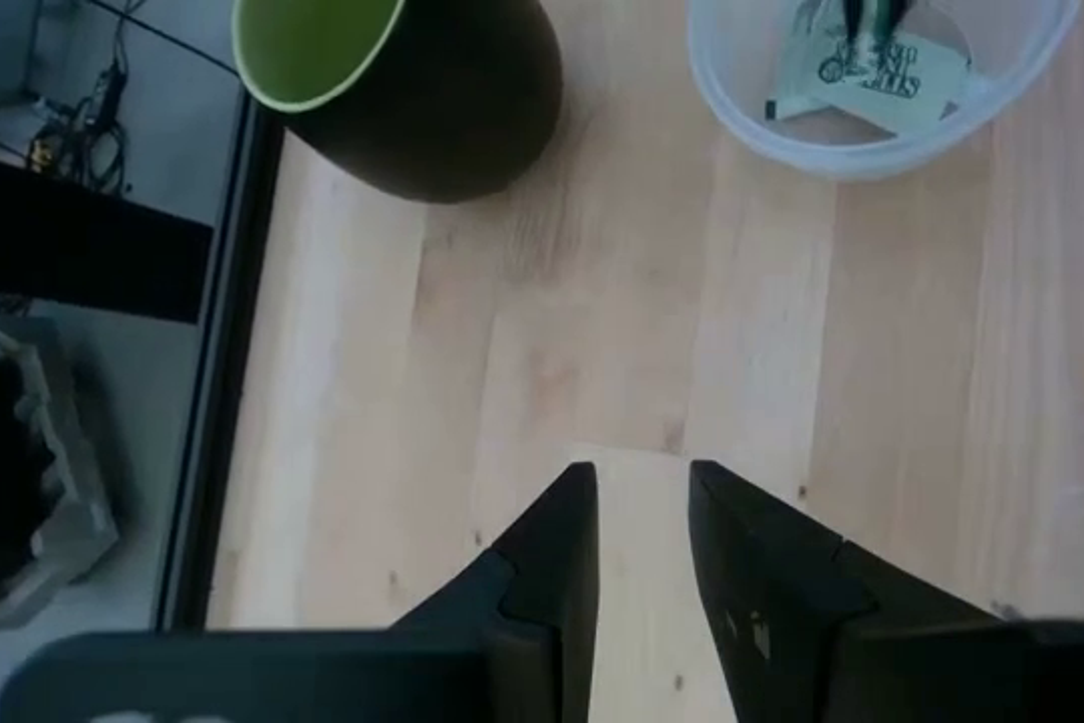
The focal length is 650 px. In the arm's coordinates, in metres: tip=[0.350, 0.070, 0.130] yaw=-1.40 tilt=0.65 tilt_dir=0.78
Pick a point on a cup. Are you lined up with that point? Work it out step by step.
Cup: pixel (414, 83)
Going straight down, the gripper lands at: (763, 480)
Gap right in the picture ≈ -0.090 m
Gap up in the picture ≈ 0.127 m
Picture right, in the arm's axes = (cos(yaw), sin(yaw)) = (cos(-1.40), sin(-1.40)) = (0.170, -0.985)
Picture up, in the arm's axes = (-sin(yaw), cos(yaw)) = (0.985, 0.170)
Move = gap right · picture right + gap up · picture up = -0.090 · (0.170, -0.985) + 0.127 · (0.985, 0.170) = (0.110, 0.110) m
Target = tip + move = (0.350, 0.070) + (0.110, 0.110) = (0.460, 0.180) m
Length of the move = √(0.110² + 0.110²) = 0.156 m
Lined up (within 0.02 m)? 0.156 ≥ 0.02, so no
